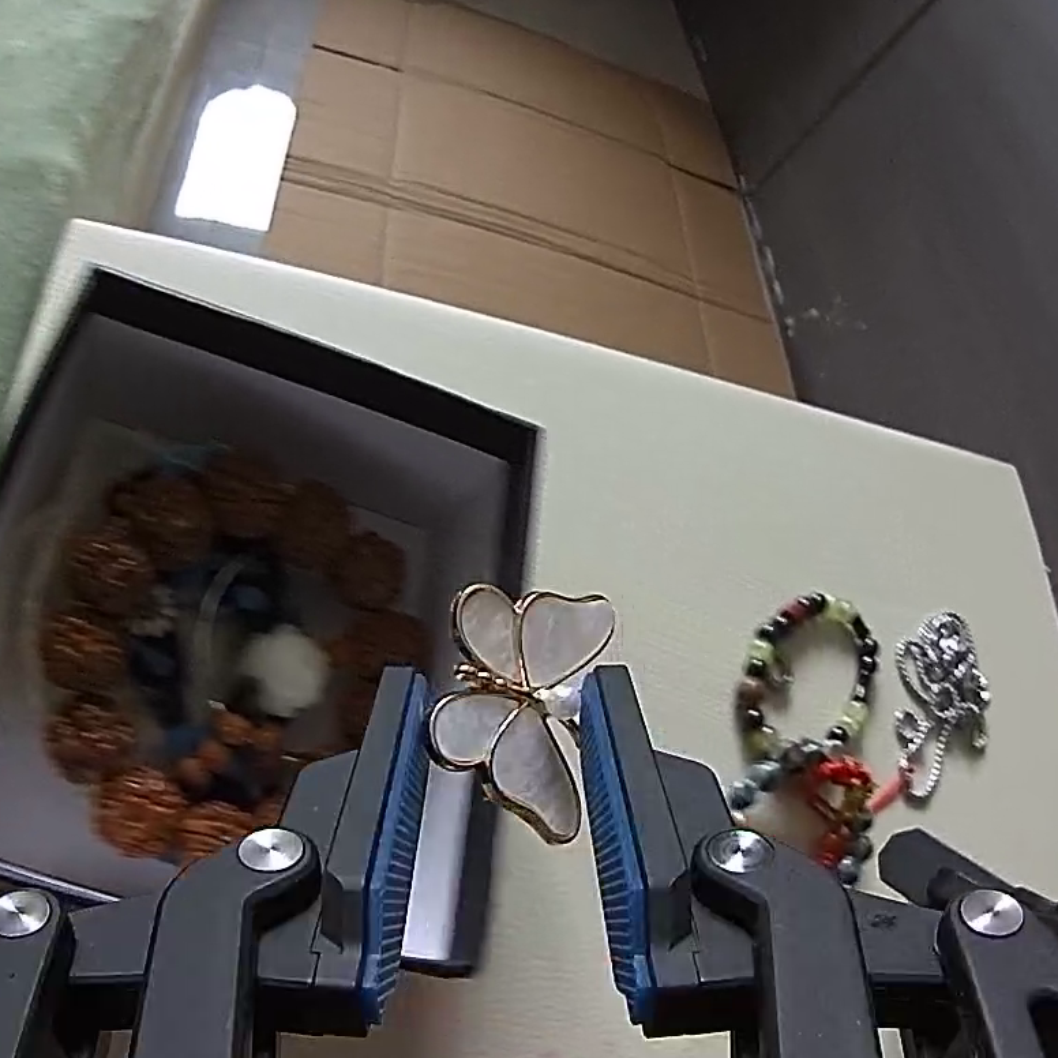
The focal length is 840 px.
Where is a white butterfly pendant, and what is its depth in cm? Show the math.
Location: (541, 642)
Endpoints: (499, 803), (535, 592)
Apparent size = sqrt((535 - 499)**2 + (803 - 592)**2) = 214 px
True size ~ 3.3 cm
Distance = focal length * true size / apparent size = 840 * 3.3 / 214 = 13.0 cm
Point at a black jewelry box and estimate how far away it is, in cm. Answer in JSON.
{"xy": [435, 469], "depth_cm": 18.9}
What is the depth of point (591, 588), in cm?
24.3
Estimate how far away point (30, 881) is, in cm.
10.5
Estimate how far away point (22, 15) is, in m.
0.247
